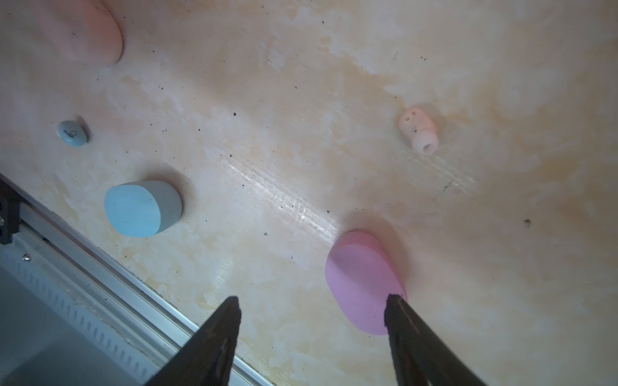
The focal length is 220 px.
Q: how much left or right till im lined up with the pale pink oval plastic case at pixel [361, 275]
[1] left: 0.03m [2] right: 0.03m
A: 2
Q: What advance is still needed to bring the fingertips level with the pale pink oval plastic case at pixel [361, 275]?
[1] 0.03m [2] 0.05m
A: 1
